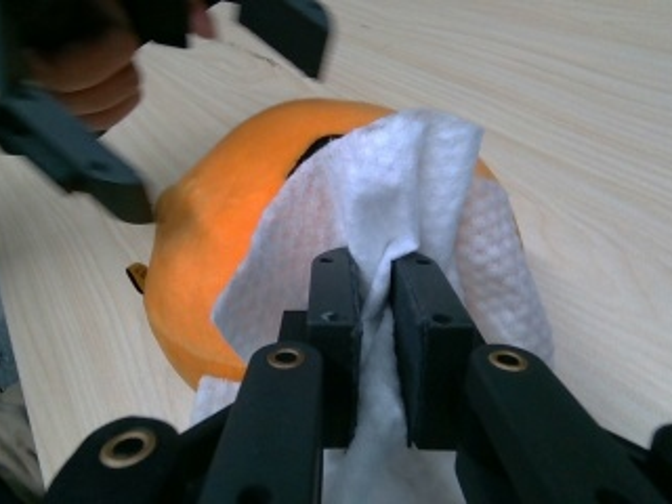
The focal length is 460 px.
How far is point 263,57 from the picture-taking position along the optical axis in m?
0.404

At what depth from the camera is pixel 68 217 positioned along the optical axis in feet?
1.058

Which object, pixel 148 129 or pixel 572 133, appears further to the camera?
pixel 148 129

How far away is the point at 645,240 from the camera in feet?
0.656

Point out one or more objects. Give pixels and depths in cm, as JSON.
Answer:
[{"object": "white tissue", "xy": [383, 190], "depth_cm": 10.3}]

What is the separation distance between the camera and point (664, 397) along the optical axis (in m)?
0.160

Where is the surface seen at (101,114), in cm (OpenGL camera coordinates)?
(-10.1, 5.9, -19.3)

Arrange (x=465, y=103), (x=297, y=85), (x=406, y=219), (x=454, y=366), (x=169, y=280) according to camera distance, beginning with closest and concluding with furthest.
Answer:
(x=454, y=366)
(x=406, y=219)
(x=169, y=280)
(x=465, y=103)
(x=297, y=85)

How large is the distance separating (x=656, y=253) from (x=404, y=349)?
0.546ft

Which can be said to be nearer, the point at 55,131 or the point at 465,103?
the point at 55,131

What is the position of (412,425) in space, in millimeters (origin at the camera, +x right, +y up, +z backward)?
(13, -30, -78)

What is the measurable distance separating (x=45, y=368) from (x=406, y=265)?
23.0 centimetres

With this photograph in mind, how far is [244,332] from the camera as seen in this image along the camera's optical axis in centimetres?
11.2

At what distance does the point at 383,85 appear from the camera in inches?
12.93

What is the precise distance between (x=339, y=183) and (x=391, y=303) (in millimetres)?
31

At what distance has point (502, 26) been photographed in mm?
339

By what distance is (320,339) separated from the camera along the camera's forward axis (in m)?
0.074

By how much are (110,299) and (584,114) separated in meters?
0.289
